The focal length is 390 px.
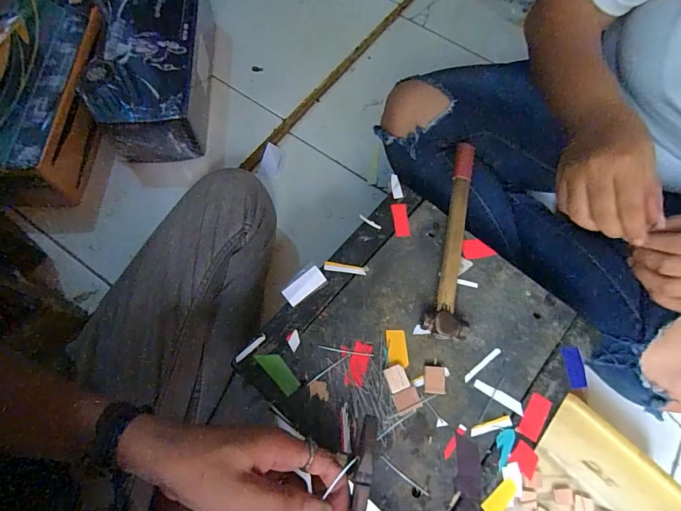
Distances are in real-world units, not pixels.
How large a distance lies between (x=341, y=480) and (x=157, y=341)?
27.5cm

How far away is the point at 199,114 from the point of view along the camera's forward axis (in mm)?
665

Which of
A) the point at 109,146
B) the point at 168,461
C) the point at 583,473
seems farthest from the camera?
the point at 109,146

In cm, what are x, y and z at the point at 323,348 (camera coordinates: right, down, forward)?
(-1.7, 9.3, 38.7)

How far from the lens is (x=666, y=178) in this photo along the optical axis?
0.504 m

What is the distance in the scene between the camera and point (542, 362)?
1.285 feet

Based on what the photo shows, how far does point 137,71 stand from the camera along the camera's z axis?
0.586 m

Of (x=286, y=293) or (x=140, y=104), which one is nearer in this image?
(x=286, y=293)

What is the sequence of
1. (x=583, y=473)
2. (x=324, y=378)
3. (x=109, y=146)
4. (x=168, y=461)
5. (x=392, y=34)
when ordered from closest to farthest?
1. (x=168, y=461)
2. (x=324, y=378)
3. (x=583, y=473)
4. (x=109, y=146)
5. (x=392, y=34)

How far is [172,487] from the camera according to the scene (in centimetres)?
27.0

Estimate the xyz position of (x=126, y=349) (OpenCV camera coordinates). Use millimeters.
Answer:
(-244, 107, 440)

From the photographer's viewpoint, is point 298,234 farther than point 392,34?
No

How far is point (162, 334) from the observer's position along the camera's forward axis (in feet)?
1.504

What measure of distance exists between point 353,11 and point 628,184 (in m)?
0.851

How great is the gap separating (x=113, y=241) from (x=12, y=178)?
148 millimetres

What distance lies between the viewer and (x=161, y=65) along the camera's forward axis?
23.18 inches

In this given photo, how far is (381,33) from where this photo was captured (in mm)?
802

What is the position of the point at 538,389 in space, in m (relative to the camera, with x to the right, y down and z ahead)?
(0.196, 0.132, 0.382)

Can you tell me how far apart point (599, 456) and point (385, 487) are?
31.6 centimetres

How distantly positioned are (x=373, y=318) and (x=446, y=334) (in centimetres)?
7.4

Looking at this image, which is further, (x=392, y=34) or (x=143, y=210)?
(x=392, y=34)

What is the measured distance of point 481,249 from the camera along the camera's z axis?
17.03 inches

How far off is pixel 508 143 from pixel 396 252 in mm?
233
